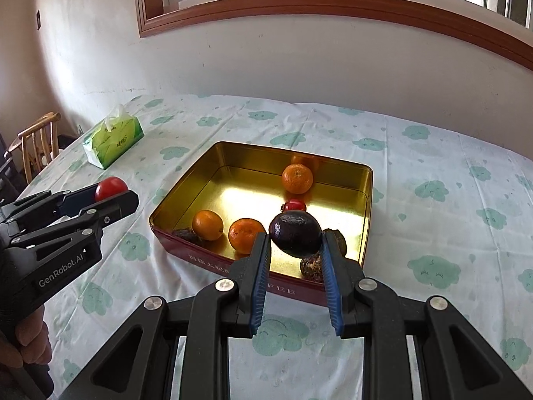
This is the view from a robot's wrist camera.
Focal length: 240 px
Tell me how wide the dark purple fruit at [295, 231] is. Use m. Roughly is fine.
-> 0.03 m.
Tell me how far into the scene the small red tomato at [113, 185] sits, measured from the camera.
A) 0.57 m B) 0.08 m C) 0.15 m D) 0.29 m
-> C
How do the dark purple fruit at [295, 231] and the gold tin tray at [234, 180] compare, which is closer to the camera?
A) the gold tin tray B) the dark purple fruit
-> B
